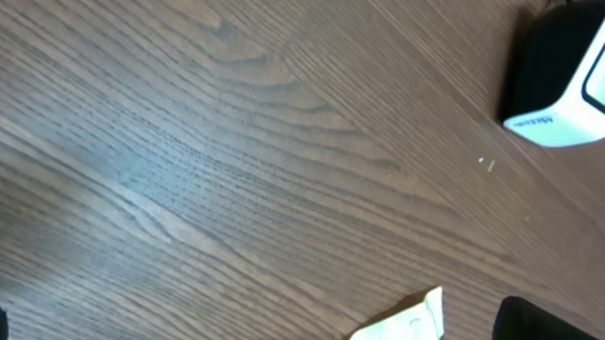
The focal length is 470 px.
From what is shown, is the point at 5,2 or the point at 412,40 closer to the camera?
the point at 5,2

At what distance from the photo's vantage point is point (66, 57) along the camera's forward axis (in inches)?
9.30

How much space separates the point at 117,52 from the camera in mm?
252

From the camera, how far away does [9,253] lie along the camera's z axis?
0.734ft

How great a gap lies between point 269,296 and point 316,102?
140 mm

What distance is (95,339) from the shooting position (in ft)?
0.823

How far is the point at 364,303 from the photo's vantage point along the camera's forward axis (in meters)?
0.369

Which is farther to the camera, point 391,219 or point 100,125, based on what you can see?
point 391,219

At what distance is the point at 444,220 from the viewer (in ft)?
1.377

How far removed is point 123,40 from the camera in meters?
0.254

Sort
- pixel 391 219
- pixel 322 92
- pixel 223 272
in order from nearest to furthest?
1. pixel 223 272
2. pixel 322 92
3. pixel 391 219

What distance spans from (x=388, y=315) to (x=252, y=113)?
0.200 metres

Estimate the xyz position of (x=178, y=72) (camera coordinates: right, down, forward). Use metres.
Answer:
(-0.076, -0.060, 0.274)

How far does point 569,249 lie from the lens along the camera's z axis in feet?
1.771

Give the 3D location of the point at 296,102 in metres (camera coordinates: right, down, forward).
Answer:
(-0.005, -0.047, 0.325)

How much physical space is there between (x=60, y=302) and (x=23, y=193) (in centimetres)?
6.3

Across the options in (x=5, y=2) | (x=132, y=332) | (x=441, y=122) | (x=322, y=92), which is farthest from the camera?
(x=441, y=122)

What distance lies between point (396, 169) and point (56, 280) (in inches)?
10.27

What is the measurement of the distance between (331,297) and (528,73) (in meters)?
0.273

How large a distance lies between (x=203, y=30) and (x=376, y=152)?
165mm

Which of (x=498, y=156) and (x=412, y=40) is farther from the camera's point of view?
(x=498, y=156)

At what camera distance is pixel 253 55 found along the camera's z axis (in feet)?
0.997

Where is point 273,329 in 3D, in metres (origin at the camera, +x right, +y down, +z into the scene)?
(-0.021, 0.109, 0.321)
